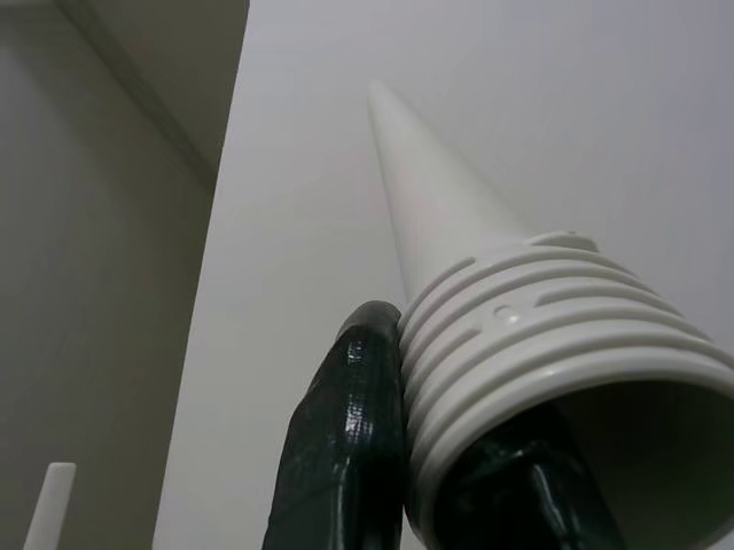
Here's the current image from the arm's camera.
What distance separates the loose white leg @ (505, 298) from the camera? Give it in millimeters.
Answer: The loose white leg @ (505, 298) sits about 64 millimeters away.
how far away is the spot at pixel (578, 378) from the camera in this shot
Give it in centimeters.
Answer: 5.3 centimeters or so.
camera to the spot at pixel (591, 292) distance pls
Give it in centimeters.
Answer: Looks like 6.1 centimeters.
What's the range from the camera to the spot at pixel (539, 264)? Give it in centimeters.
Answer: It's about 6.5 centimeters away.
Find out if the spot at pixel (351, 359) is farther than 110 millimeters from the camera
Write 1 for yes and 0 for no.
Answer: 0
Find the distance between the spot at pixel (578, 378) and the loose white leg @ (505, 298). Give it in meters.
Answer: Roughly 0.015 meters.
